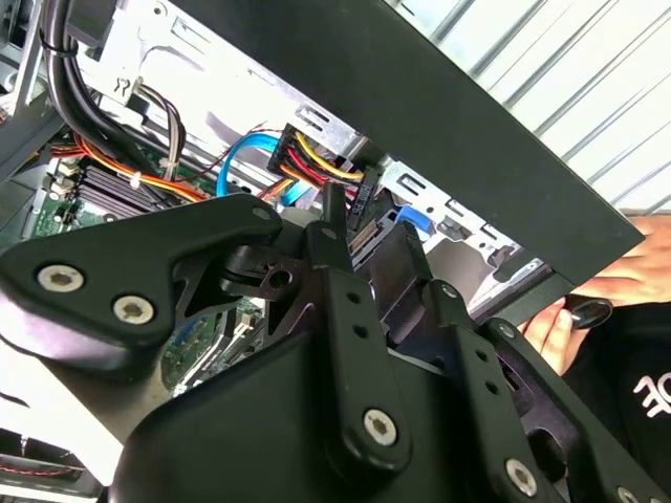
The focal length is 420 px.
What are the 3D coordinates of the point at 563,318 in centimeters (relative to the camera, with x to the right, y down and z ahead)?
(23.2, 7.0, 41.8)

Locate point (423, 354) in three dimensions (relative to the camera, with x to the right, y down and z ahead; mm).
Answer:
(23, 28, 109)

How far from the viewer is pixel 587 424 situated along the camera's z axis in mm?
94

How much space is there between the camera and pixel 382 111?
0.14 m

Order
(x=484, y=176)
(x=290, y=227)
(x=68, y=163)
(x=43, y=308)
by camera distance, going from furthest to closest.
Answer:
(x=68, y=163), (x=484, y=176), (x=290, y=227), (x=43, y=308)

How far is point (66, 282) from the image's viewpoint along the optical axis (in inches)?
2.64

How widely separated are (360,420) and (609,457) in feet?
0.20

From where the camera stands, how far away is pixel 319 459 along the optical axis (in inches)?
2.50

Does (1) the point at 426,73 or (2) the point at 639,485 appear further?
(1) the point at 426,73

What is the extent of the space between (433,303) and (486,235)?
0.259 feet

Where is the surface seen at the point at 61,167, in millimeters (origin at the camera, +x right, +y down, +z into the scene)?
(-197, -59, 296)

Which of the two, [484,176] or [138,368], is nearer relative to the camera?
[138,368]

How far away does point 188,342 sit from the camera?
42.5 centimetres

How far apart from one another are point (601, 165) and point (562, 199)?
24.4 centimetres

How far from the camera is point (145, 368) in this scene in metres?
0.07

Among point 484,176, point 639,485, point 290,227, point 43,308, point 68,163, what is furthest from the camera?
point 68,163

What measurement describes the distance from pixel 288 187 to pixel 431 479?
0.748 feet

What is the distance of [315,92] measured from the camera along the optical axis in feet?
0.44

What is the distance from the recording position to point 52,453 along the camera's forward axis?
1.128 ft

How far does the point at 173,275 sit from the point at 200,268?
12 mm

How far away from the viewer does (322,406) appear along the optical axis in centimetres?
7.0

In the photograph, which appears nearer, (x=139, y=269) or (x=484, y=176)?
(x=139, y=269)
